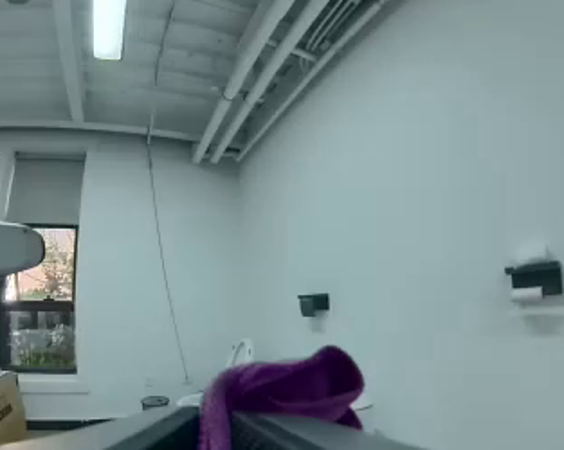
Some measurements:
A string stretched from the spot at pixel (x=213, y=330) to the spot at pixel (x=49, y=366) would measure one hundred fifty-eight centimetres.
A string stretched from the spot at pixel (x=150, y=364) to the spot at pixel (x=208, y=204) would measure one hundred sixty-one centimetres.
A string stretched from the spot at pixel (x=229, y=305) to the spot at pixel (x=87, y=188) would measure one hundred seventy-three centimetres.
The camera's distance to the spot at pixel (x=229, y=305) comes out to two hundred forty-four centimetres.
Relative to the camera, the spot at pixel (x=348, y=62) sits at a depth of one hundred sixty-four centimetres.
